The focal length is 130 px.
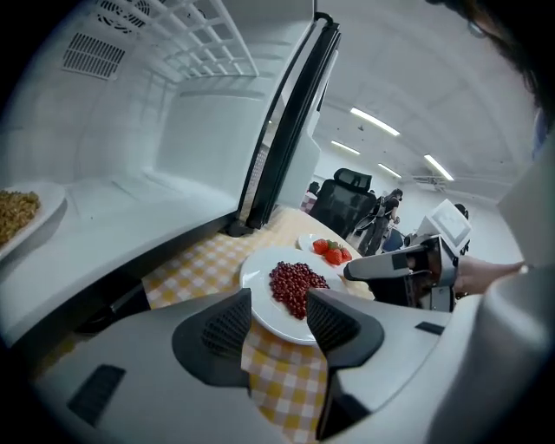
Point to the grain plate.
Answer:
[43,212]

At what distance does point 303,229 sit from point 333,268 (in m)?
0.175

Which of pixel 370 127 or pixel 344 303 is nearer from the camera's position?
pixel 344 303

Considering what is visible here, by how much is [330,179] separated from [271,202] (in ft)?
3.749

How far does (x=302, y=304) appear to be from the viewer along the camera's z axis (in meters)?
0.134

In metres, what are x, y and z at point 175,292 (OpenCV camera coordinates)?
(-0.100, 0.066, 0.099)

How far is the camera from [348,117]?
3.010 metres

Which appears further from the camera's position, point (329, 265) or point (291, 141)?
point (329, 265)

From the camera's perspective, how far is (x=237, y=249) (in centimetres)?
19.8

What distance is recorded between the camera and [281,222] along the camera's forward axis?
0.374m

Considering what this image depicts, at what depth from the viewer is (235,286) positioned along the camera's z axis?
0.138 meters

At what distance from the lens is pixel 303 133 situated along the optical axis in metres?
0.205

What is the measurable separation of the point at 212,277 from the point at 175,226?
7.0 cm

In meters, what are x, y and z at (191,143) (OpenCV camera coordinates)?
(-0.153, -0.141, 0.180)

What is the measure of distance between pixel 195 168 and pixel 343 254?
1.079 ft

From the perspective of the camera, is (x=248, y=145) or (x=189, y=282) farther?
(x=248, y=145)

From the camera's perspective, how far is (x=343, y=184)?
1.084m

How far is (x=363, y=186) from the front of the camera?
96.2 centimetres
